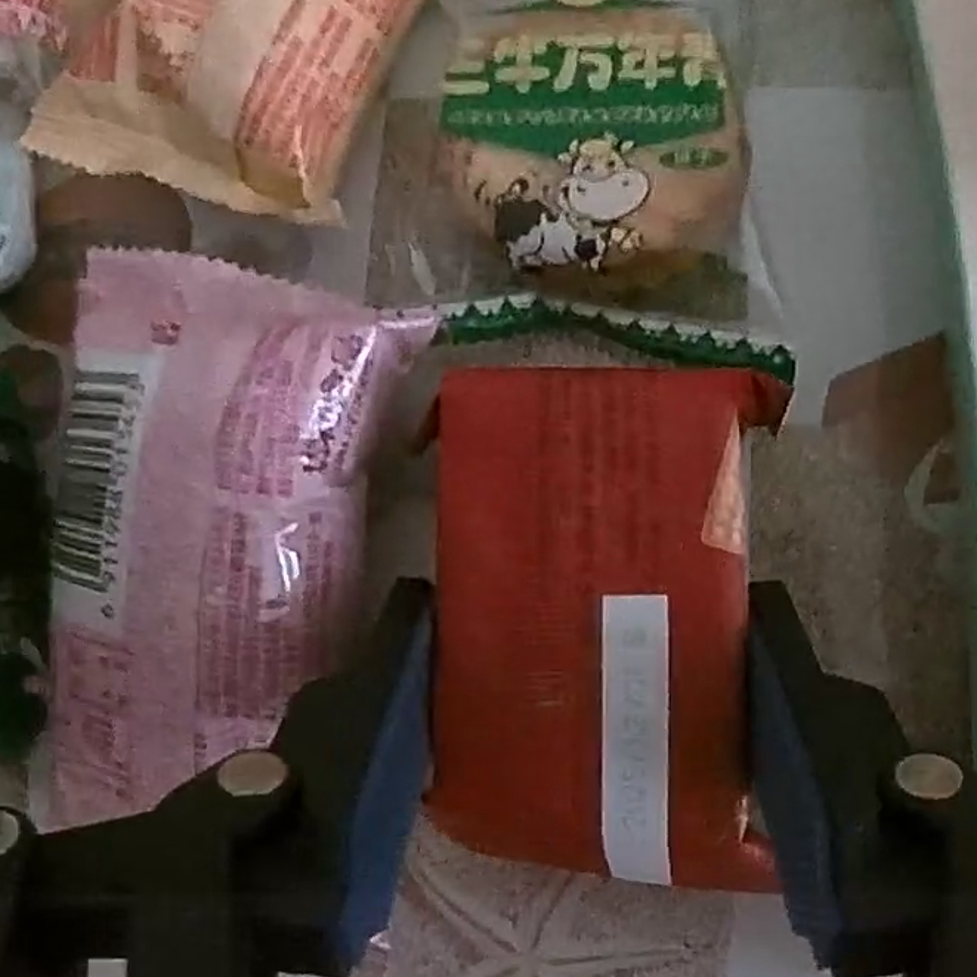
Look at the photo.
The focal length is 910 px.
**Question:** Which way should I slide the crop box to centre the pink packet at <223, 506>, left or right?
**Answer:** Left.

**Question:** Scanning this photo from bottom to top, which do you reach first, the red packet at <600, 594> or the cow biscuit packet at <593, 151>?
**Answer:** The red packet.

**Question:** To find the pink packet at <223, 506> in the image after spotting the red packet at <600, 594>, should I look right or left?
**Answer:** Left.

